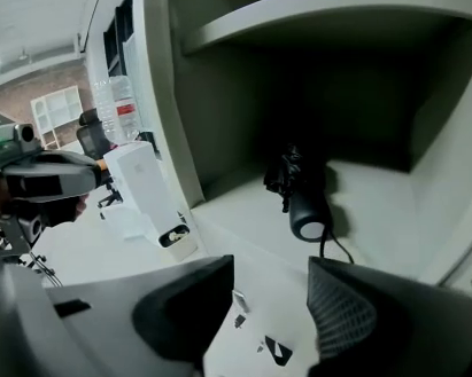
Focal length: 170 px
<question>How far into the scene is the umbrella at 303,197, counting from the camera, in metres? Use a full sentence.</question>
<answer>The camera is separated from the umbrella at 303,197 by 0.155 m.</answer>
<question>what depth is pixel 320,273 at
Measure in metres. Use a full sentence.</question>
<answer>The range from the camera to pixel 320,273 is 0.081 m.</answer>
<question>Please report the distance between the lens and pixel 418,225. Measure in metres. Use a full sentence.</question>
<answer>Pixel 418,225 lies at roughly 0.128 m from the camera.</answer>
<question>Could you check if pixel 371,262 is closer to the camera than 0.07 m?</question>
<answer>No.</answer>
